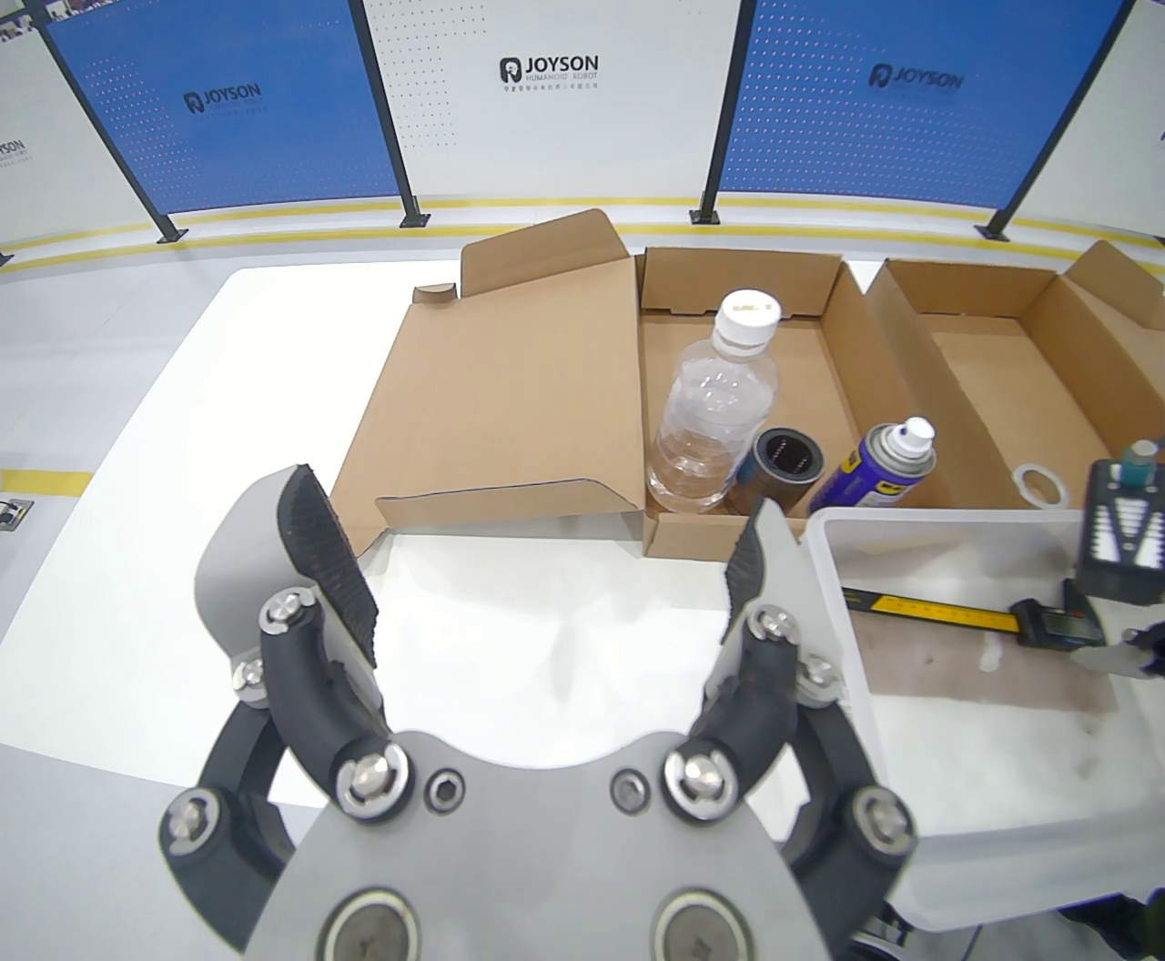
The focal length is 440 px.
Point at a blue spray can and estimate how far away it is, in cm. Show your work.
Position in the image: (878, 468)
Opposite edges: (853, 450), (901, 499)
Span in the image = √((901 − 853)² + (499 − 450)²) = 69 px
Actual span ≈ 4.6 cm
Depth = focal length × actual span / span in the image = 440 × 4.6 / 69 = 29.3 cm
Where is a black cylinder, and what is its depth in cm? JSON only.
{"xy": [785, 464], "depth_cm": 32.4}
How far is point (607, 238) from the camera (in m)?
0.449
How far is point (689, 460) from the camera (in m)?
0.306
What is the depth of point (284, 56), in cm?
167.4
